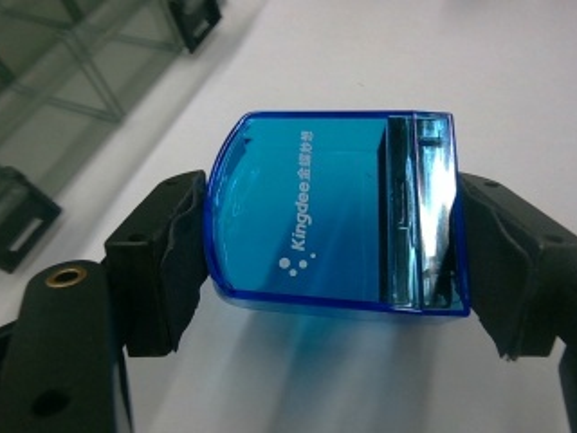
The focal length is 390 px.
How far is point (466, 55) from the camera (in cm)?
17.3
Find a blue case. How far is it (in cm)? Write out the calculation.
Pixel: (334, 224)
Opposite edges: (204, 213), (460, 213)
Size in the image = 460 - 204 = 256 px
Physical size ≈ 6.0 cm
Depth = focal length × physical size / size in the image = 390 × 6.0 / 256 = 9.1 cm
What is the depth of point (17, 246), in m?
0.124
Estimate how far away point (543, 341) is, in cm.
7.6
